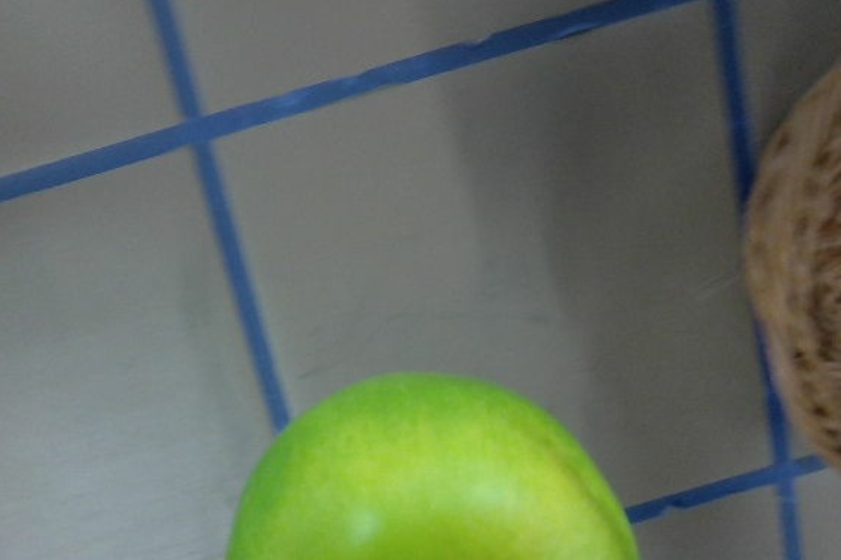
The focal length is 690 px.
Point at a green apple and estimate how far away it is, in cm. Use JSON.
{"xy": [433, 547], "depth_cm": 12.3}
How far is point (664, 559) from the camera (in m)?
0.37
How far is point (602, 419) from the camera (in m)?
0.34
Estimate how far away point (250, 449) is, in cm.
33.1
